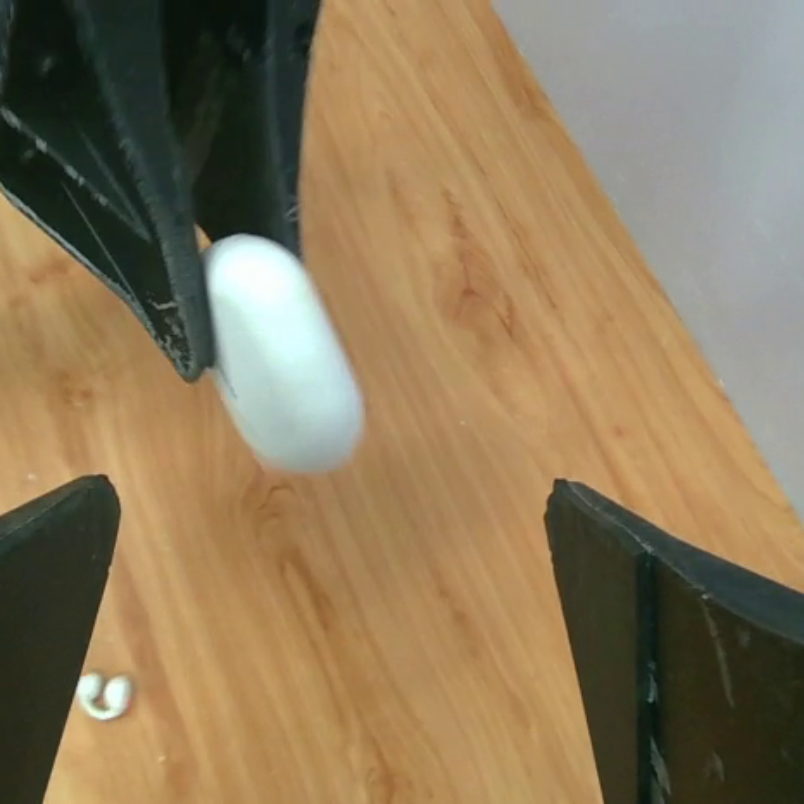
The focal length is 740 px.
aligned with the white earbud at column 282, row 366 within 3 cm?
(A) No (B) Yes
-> B
Along the tool's pointing axis, how far past the tip is the white earbud at column 282, row 366?
(A) 3.1 cm (B) 4.5 cm
-> B
